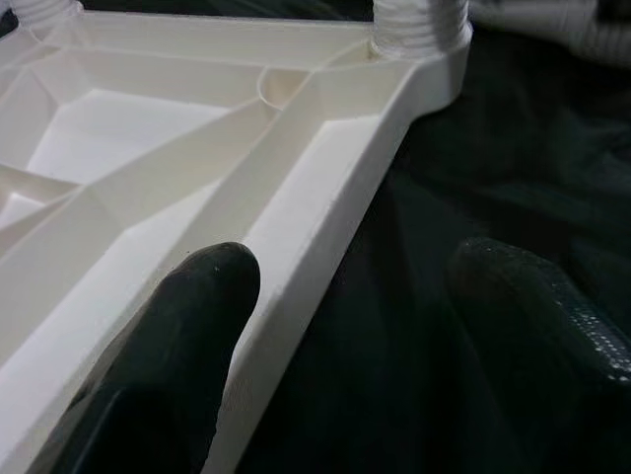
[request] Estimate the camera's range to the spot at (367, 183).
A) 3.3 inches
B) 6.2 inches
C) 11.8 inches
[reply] B)
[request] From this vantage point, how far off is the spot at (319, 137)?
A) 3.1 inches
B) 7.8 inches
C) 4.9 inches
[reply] B)
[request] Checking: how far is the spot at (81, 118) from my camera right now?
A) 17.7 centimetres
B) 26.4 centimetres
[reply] B)
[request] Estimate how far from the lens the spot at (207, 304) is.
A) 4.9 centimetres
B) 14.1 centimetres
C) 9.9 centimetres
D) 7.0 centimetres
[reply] D)
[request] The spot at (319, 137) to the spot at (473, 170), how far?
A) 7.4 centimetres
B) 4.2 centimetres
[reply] A)
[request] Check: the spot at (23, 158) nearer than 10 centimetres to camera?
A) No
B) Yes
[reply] A)
